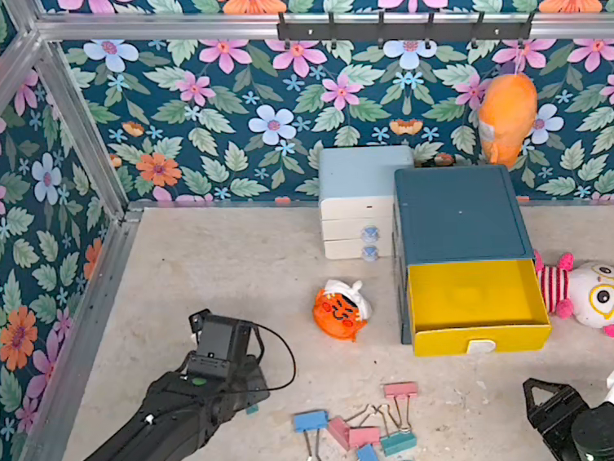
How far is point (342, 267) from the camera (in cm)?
112.6
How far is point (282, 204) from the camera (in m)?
1.264
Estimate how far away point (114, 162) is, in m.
1.189
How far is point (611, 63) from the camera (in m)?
1.029
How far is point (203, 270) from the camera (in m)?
1.128
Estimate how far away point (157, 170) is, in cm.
120.9
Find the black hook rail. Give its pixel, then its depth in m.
(479, 28), 0.941 m
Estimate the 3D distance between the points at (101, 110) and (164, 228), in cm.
25.1
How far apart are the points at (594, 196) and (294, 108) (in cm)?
65.0
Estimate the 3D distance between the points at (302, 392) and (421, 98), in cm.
56.1
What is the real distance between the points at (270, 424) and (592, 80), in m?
0.798
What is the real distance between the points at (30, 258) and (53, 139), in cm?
21.6
